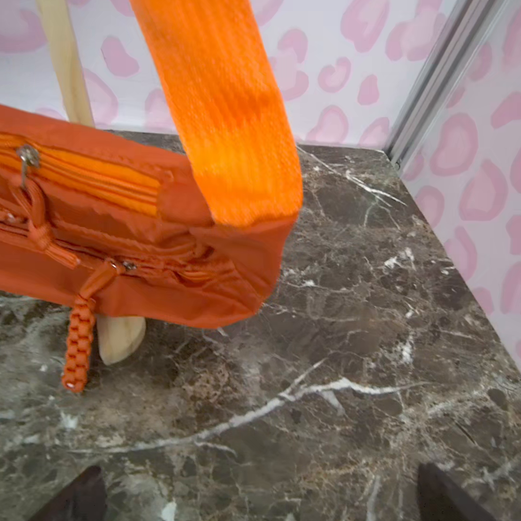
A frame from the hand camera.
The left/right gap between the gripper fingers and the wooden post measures 0.10m left.
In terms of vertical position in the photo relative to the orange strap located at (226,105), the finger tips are further down.
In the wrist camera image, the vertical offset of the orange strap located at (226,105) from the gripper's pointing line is 0.09m up.
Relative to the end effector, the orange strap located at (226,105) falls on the left.
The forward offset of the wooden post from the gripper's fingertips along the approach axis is 0.11m.
